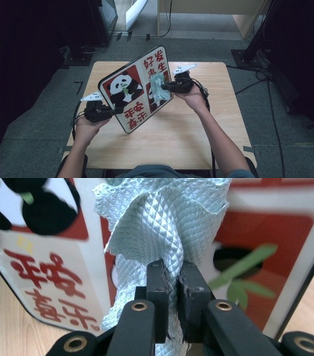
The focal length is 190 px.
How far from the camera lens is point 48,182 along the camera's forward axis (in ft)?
0.43

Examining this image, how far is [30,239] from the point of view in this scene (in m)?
0.17

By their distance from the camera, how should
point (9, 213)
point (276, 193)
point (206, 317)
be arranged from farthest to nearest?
point (9, 213) > point (276, 193) > point (206, 317)

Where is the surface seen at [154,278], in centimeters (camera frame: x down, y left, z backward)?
(0.5, 0.1, -8.2)

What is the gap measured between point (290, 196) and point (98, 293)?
0.17 meters

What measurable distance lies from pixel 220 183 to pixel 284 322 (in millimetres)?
120

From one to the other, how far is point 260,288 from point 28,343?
0.980ft

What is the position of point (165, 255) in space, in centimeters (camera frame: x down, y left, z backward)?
(-0.5, -0.4, -9.2)

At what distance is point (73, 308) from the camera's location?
8.78 inches

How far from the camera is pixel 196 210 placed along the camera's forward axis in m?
0.08

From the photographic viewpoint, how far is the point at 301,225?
101 millimetres

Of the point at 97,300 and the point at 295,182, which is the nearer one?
the point at 295,182

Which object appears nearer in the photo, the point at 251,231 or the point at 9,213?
the point at 251,231

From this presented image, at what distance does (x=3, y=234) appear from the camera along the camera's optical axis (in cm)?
18.0

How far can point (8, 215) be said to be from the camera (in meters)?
0.16

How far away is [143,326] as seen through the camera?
59 mm

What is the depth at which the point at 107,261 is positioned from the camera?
15.8 cm

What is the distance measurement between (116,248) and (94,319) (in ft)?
0.50

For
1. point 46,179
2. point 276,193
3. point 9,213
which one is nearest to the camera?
point 276,193

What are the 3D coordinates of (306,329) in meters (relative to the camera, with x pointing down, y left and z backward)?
(0.072, -0.172, -0.220)

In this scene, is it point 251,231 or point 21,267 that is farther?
point 21,267

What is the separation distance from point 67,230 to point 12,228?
65mm
